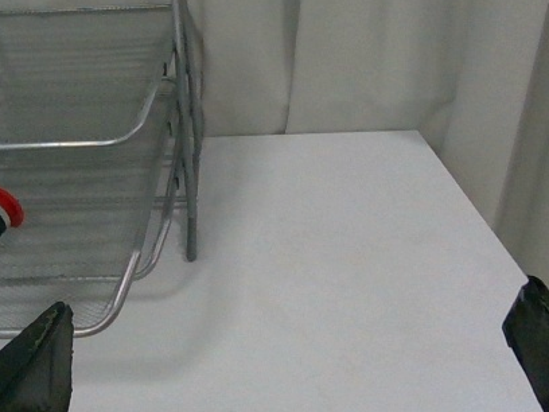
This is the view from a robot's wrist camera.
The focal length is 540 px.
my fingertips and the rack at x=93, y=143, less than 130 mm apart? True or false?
false
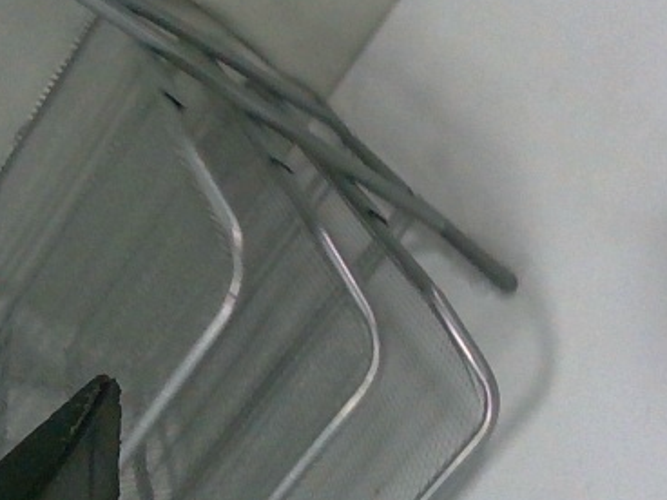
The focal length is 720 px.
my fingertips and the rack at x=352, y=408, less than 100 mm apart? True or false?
false
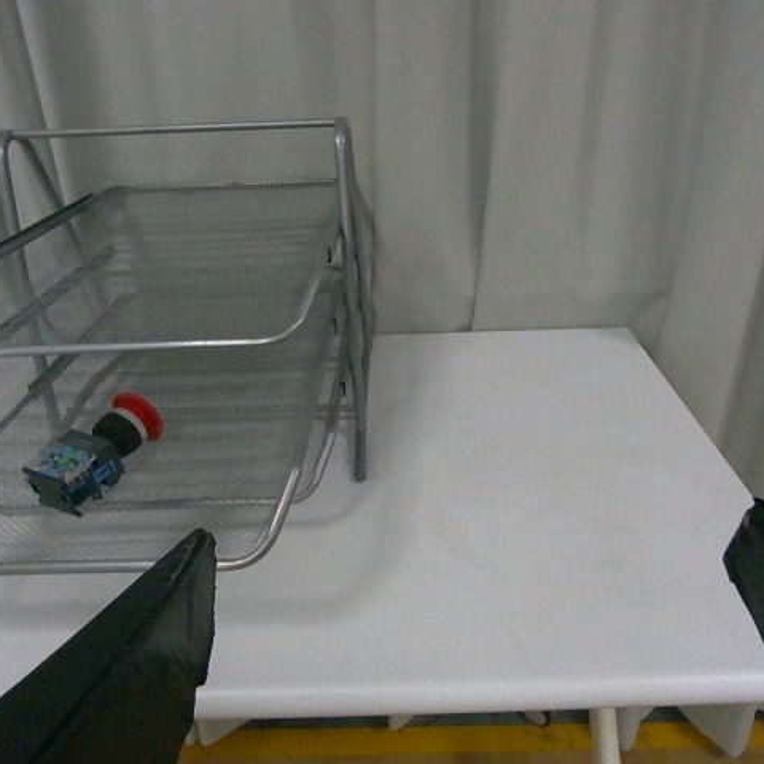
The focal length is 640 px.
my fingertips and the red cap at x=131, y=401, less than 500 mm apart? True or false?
true
